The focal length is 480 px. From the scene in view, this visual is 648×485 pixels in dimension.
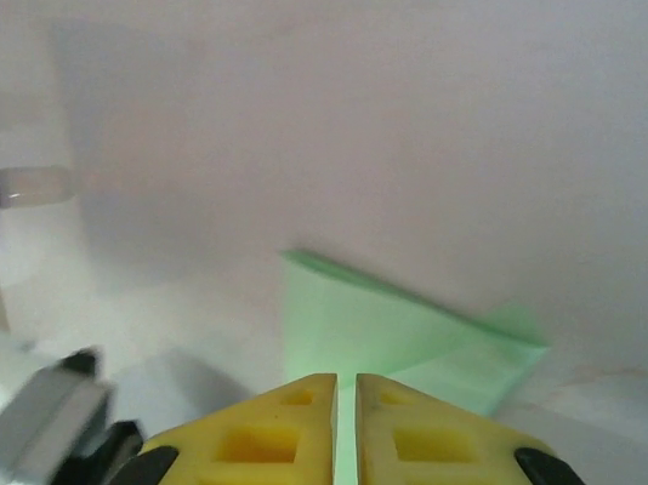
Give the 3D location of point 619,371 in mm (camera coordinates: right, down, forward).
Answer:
(59, 26, 93)

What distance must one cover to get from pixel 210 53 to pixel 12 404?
0.13m

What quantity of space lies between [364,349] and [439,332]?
0.03 meters

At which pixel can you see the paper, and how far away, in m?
[379,329], 0.140 m

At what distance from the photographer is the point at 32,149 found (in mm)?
378

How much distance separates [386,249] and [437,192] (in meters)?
0.02

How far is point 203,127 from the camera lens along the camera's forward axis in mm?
187

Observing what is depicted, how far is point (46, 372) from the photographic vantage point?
0.15 meters

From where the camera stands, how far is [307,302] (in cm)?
16.1

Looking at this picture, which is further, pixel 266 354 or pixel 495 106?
pixel 266 354

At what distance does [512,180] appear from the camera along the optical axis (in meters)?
0.10

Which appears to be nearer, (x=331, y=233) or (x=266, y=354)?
(x=331, y=233)

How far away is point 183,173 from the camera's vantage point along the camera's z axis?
206mm

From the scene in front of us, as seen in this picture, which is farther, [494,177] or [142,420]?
[142,420]

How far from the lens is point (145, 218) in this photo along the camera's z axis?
24.5cm

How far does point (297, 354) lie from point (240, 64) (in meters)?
0.10

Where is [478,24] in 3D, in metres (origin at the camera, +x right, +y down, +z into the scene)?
(0.033, -0.046, 0.098)

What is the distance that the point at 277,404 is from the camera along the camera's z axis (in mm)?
78
